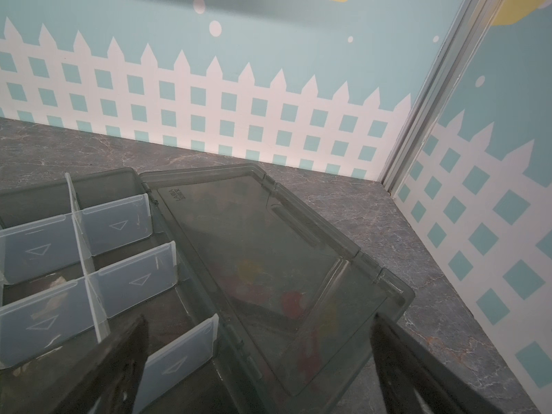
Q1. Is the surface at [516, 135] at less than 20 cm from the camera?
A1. No

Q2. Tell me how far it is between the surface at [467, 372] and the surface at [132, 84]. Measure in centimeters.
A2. It's about 60.6 cm.

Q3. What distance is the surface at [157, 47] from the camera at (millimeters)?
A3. About 389 mm from the camera.

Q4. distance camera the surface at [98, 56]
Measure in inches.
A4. 15.4 in from the camera.

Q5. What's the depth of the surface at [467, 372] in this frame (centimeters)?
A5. Roughly 22.8 cm.

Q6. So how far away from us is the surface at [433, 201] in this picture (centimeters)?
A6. Close to 42.2 cm.

